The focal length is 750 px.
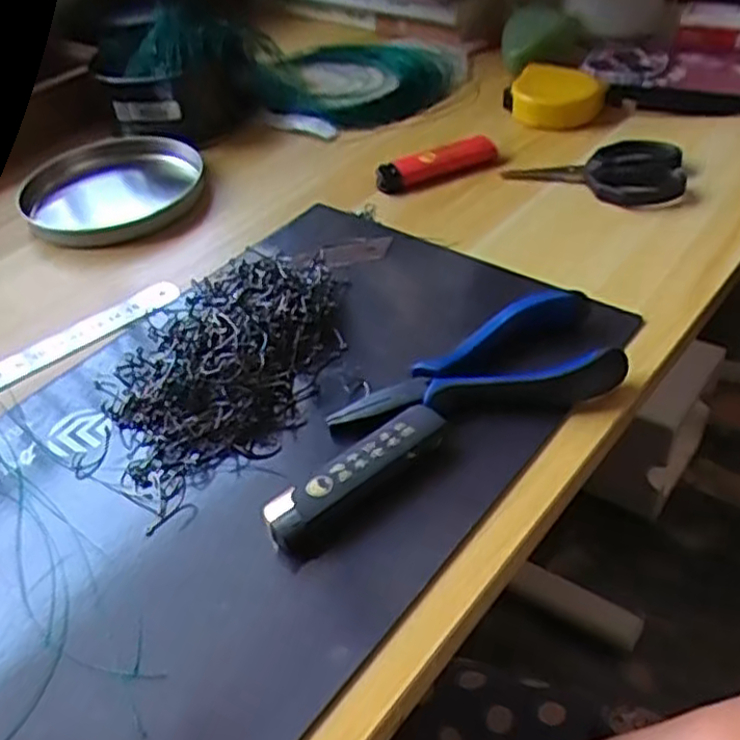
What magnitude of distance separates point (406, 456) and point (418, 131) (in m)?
0.289

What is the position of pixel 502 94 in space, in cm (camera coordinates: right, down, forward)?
(9.0, -18.8, 51.0)

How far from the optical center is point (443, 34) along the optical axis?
1.962ft

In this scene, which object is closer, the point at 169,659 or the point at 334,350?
the point at 169,659

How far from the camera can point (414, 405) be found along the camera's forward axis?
0.300 m

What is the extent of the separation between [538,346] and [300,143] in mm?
256

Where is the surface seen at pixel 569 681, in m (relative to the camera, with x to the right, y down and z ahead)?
(0.285, 0.445, 1.071)

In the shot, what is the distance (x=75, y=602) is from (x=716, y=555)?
1157mm

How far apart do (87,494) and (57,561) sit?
30mm

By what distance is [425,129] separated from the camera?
19.65 inches

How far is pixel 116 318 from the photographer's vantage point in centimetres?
37.7

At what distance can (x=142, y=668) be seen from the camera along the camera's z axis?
0.238m

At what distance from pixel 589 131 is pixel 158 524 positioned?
37.3 cm

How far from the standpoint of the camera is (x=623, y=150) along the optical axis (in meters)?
0.447

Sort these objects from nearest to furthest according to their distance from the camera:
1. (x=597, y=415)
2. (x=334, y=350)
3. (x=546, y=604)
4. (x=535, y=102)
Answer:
1. (x=597, y=415)
2. (x=334, y=350)
3. (x=535, y=102)
4. (x=546, y=604)

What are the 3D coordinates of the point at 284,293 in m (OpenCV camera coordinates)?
(-0.040, -0.035, 0.347)

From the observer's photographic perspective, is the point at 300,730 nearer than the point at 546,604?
Yes

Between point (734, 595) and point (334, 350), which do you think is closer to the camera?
point (334, 350)

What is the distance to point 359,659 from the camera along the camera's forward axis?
235 millimetres

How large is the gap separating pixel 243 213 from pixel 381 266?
0.362 ft

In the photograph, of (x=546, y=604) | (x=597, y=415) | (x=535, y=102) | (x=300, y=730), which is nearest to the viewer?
(x=300, y=730)

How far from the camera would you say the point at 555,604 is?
3.570ft

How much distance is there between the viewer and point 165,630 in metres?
0.248
